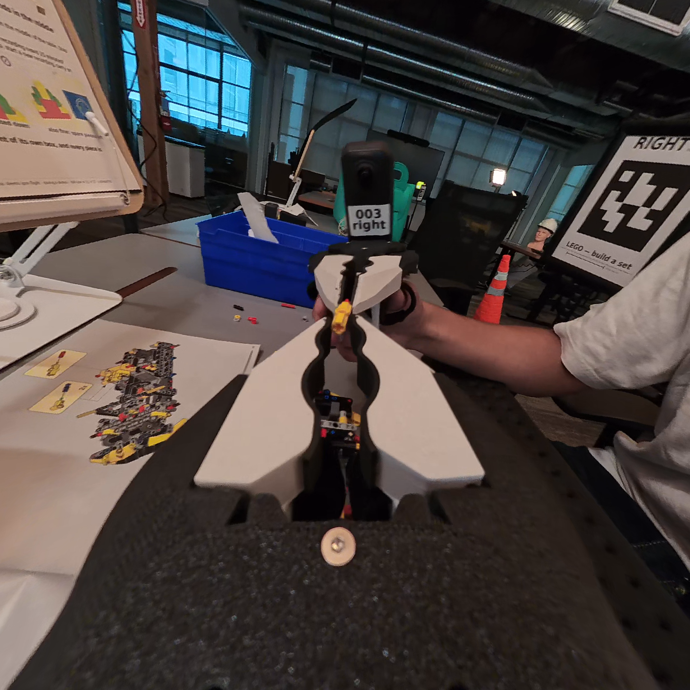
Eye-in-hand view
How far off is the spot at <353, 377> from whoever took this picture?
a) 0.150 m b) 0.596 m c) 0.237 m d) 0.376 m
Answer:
d) 0.376 m
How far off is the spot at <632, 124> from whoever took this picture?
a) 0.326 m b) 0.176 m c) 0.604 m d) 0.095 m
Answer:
c) 0.604 m
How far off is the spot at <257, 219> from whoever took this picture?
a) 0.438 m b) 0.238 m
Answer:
a) 0.438 m
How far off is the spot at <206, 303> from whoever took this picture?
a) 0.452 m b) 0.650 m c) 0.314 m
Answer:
a) 0.452 m
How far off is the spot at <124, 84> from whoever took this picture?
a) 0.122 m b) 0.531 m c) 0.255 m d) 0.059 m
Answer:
b) 0.531 m
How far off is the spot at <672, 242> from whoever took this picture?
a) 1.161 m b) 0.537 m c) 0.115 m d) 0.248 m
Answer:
b) 0.537 m
